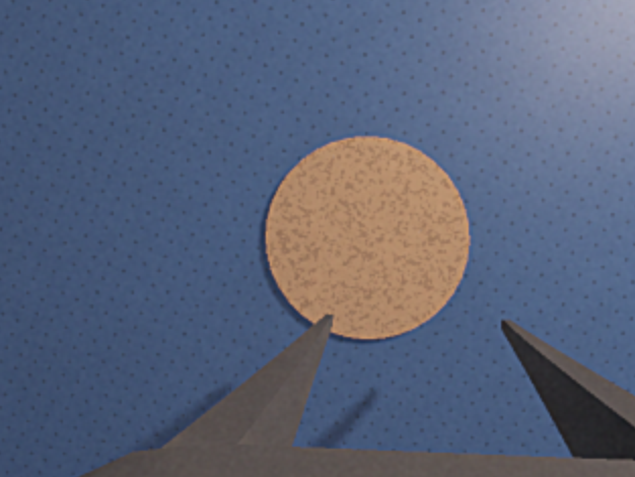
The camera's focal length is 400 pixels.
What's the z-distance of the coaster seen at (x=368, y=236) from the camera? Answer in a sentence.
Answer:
From where the picture was taken, the coaster seen at (x=368, y=236) is about 19.6 cm away.
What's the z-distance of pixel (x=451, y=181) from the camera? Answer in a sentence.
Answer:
From where the picture was taken, pixel (x=451, y=181) is about 18.4 cm away.
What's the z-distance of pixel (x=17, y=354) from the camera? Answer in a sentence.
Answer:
From where the picture was taken, pixel (x=17, y=354) is about 24.7 cm away.
